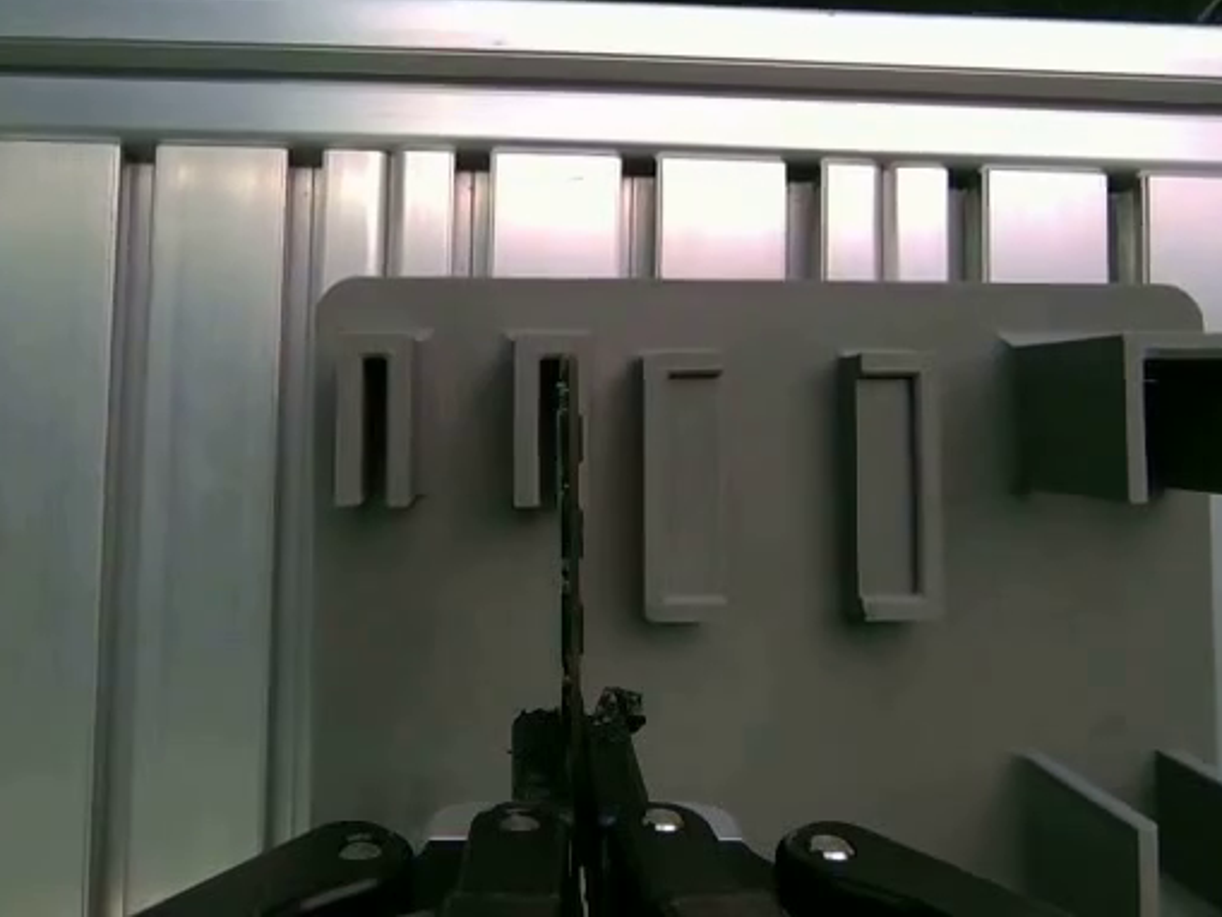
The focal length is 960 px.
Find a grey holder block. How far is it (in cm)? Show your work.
Position in the image: (1127, 414)
Edge pixels: (1145, 334), (1145, 500)
Size in pixels = 500 - 334 = 166 px
Physical size ~ 3.2 cm
Depth = focal length * physical size / size in pixels = 960 * 3.2 / 166 = 18.5 cm
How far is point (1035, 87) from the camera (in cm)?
23.1
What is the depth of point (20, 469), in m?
0.22
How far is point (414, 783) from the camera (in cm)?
21.2
